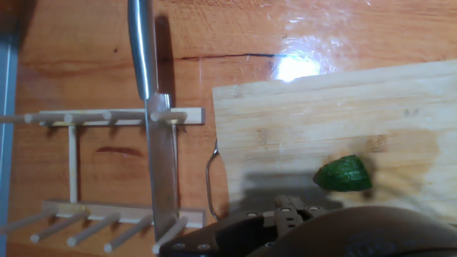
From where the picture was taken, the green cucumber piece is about 33 cm away.
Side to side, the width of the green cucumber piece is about 3 cm.
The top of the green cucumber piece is 6 cm above the work surface.
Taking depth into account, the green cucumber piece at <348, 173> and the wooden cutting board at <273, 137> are 9 cm apart.
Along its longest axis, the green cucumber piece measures 6 cm.
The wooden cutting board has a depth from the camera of 37 cm.
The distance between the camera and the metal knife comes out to 34 cm.
